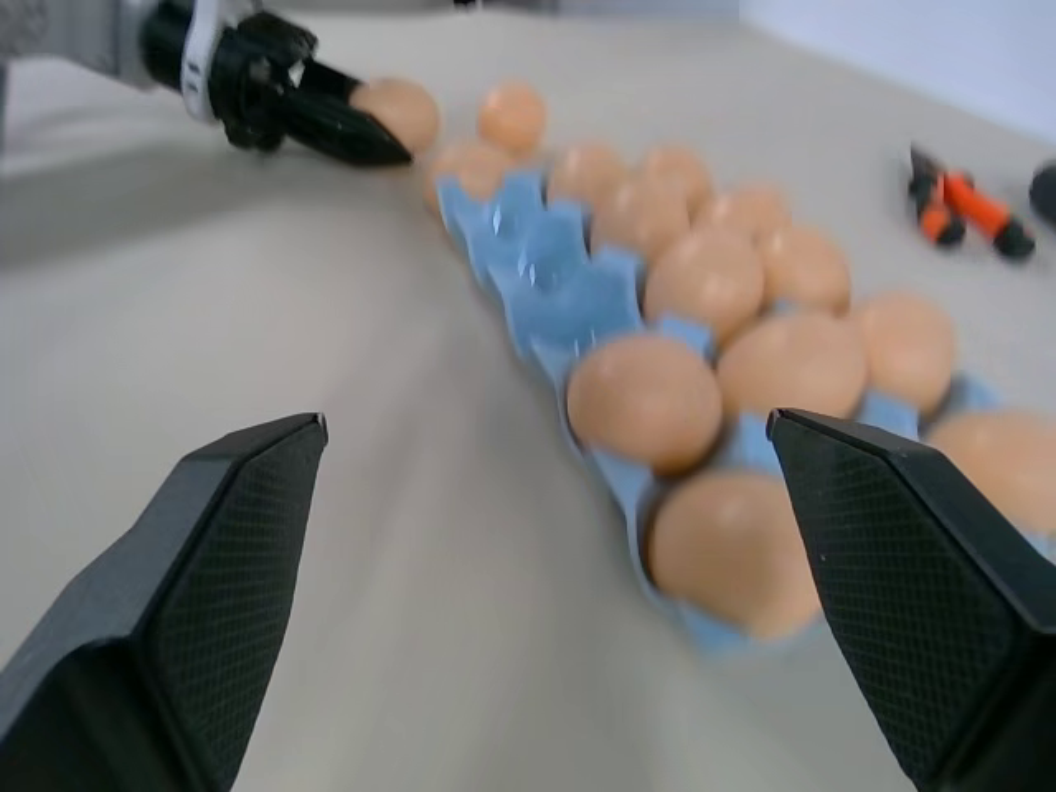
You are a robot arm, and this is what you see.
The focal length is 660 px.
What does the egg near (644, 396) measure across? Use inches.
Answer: 1.8 in
